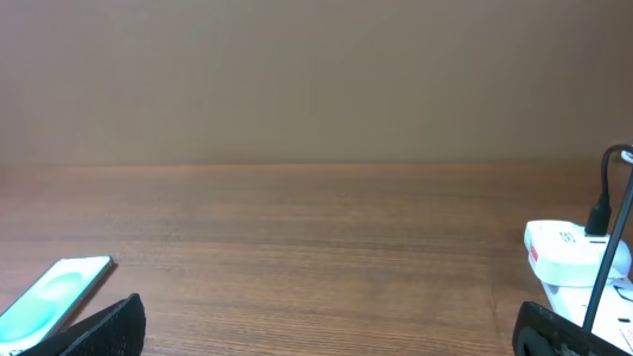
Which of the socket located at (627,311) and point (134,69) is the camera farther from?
Point (134,69).
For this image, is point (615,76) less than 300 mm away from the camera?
No.
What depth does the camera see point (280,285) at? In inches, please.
15.1 in.
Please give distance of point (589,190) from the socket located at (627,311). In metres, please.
0.254 m.
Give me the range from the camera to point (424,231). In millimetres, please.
439 mm.
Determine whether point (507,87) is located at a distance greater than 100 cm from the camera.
No.
